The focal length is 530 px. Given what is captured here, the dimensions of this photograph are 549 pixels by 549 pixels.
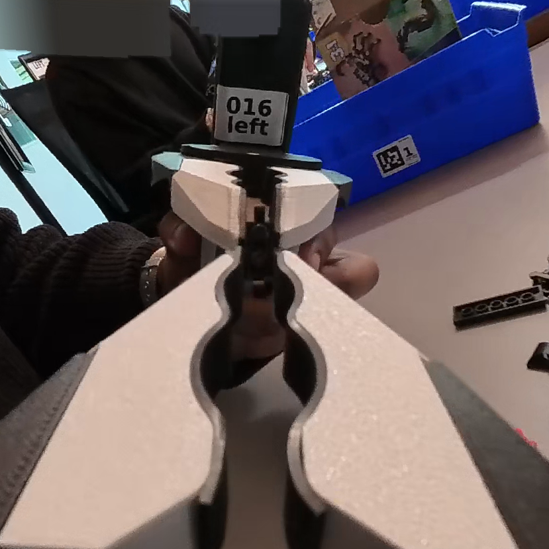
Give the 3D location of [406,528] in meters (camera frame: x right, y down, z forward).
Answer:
(0.016, 0.032, 0.065)

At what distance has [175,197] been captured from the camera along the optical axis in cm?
20.1

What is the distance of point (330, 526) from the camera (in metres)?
0.068

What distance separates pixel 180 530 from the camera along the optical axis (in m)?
0.066

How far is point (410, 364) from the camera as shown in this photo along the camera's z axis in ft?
0.306

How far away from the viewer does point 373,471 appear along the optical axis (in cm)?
7.3

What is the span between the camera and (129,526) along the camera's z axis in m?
0.064

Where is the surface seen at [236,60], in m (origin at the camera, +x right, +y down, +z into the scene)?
(-0.020, -0.107, 0.277)

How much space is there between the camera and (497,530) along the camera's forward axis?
0.215ft

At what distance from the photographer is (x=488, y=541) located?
6.4 cm

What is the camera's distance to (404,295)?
0.371 metres
